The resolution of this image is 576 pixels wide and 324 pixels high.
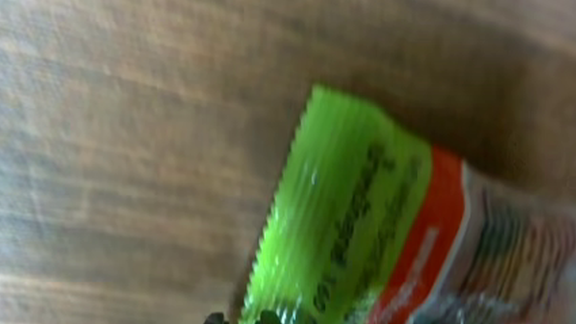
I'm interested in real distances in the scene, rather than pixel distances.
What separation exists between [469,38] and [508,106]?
0.020 meters

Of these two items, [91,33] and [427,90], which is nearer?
[91,33]

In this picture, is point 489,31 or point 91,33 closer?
point 91,33

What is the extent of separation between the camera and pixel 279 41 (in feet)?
0.290

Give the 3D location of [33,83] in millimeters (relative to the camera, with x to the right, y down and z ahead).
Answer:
(-48, -15, 79)

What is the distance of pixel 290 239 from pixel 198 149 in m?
0.028

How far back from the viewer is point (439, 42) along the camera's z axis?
9.8 cm

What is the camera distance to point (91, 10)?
0.078 m

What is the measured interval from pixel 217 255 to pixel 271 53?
0.047 m

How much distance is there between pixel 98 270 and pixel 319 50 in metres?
0.068

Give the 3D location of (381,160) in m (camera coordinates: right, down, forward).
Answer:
(0.019, 0.000, 0.094)

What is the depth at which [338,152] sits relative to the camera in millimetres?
94

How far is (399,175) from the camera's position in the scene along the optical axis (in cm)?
9.5

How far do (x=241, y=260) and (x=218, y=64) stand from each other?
0.046 meters

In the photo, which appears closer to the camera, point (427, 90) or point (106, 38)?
point (106, 38)

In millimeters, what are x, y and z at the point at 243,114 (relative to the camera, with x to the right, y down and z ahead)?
(-9, -10, 92)

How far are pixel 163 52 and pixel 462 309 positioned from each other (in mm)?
86

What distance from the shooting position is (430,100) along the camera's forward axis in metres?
0.102

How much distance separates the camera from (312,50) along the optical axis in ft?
0.298

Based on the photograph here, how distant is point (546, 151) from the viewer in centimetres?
11.5

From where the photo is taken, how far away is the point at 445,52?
3.88 inches
